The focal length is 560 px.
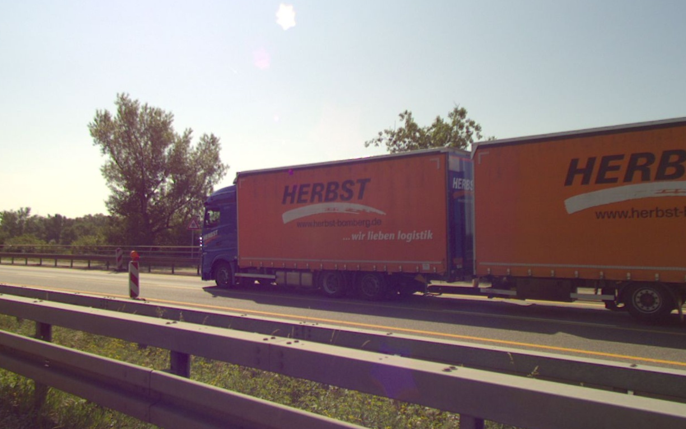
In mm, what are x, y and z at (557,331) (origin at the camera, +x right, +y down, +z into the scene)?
(4261, 2256, 11460)

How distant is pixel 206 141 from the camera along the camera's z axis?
1654 inches

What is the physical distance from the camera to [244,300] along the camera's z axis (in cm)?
1711

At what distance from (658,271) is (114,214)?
34.8 m

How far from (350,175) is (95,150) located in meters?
28.6

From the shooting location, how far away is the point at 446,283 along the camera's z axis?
49.5ft

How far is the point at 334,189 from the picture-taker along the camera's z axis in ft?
54.2

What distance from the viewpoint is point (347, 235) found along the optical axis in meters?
16.3

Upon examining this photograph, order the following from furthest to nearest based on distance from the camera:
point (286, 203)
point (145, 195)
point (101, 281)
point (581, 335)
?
point (145, 195)
point (101, 281)
point (286, 203)
point (581, 335)

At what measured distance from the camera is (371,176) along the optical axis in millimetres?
15789

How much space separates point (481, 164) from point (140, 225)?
108ft

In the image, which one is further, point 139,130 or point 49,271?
point 139,130

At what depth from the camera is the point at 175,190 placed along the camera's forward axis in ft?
121

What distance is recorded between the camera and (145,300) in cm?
1773

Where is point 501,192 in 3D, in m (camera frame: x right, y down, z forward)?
(3.89, -0.52, 14.11)

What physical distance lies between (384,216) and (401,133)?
12140 millimetres

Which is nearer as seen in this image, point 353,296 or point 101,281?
point 353,296

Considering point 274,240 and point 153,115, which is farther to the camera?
point 153,115

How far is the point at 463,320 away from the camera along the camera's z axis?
13.0 m

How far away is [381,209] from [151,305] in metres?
7.34

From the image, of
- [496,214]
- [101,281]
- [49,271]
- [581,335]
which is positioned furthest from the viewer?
[49,271]

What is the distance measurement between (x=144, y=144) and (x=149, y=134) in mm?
3908

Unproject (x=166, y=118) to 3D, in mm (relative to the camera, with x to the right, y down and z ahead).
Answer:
(-12379, -6577, 38480)
